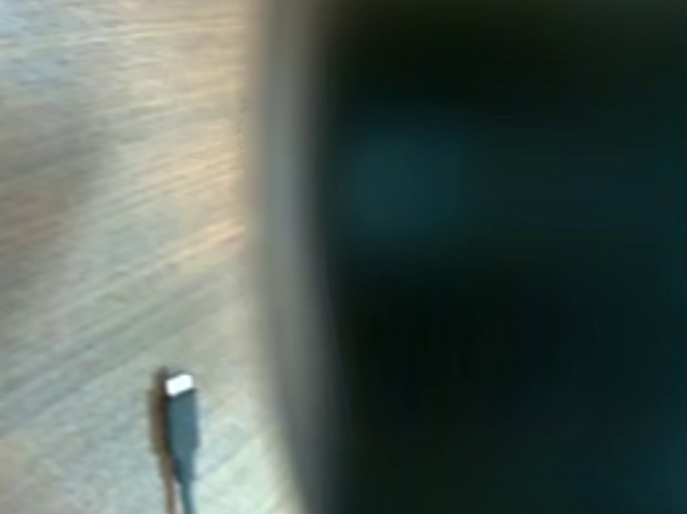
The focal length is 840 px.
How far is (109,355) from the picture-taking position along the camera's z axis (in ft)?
0.901

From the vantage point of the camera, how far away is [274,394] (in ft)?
1.197

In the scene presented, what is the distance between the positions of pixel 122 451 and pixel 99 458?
0.39 inches

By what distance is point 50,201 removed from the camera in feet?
0.807

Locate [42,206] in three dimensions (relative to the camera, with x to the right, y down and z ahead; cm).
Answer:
(-8.0, -1.4, 24.4)

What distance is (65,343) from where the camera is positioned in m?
0.258

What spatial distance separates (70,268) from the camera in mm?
256

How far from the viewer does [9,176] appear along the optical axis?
233 mm

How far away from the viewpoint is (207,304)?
31.4 centimetres

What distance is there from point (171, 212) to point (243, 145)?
0.144 ft

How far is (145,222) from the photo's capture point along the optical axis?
280 mm

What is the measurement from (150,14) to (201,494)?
0.174 meters

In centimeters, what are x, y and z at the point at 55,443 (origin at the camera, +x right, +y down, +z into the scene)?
(-8.1, 5.4, 26.0)

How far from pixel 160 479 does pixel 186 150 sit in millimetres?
114

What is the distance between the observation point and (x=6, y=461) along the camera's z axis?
0.246 metres

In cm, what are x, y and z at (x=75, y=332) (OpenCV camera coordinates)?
(-7.6, 2.2, 26.2)
